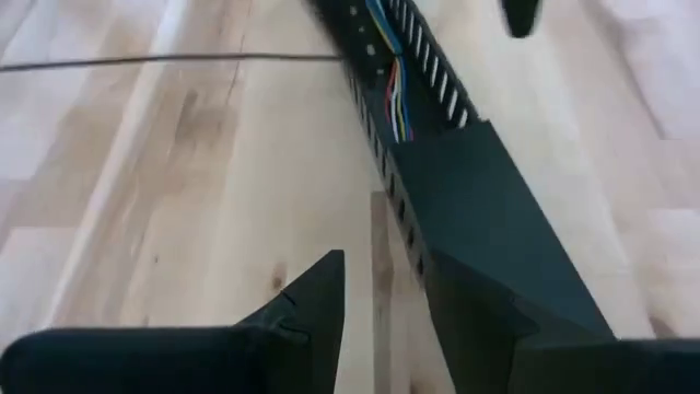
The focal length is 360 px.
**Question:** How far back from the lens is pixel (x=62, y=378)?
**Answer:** Approximately 3.5 centimetres.

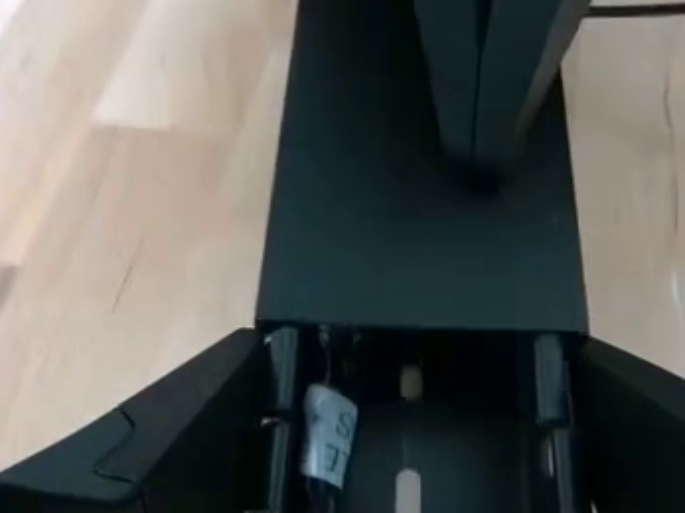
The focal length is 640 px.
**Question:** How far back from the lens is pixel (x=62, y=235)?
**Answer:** Approximately 16.3 centimetres.

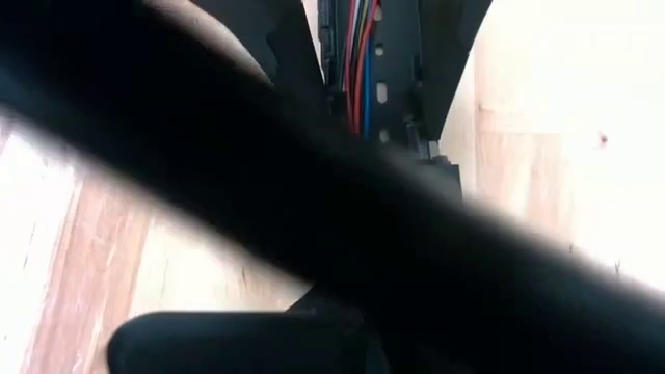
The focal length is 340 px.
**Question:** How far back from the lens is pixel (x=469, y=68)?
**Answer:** Approximately 15.0 centimetres.

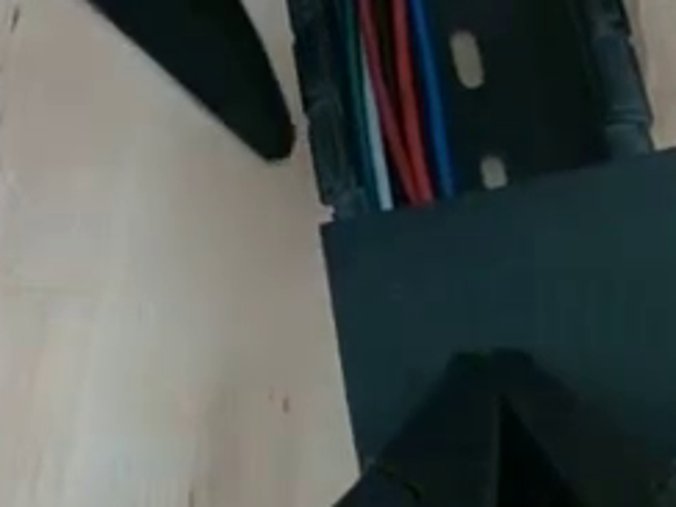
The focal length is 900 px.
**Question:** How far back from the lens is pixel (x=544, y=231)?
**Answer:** Approximately 11.6 centimetres.

